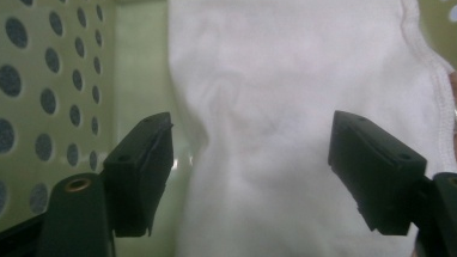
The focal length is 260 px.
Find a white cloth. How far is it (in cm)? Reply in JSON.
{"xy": [286, 56], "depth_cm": 13.9}
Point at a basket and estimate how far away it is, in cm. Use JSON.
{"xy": [72, 75], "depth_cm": 9.8}
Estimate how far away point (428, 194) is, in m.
0.063
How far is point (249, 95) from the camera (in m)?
0.131
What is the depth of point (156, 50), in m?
0.148
